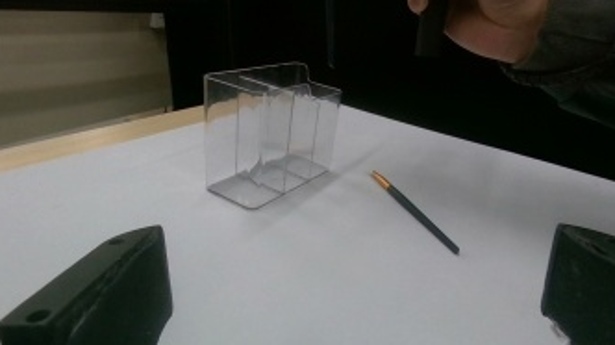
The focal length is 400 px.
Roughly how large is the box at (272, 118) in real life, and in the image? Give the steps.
Actual span ≈ 13.0 cm
Endpoints: (272, 65), (272, 201)
Apparent span = 201 − 65 = 136 px
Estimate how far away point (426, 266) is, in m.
0.304
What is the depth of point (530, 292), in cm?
29.0
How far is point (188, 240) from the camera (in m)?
0.295
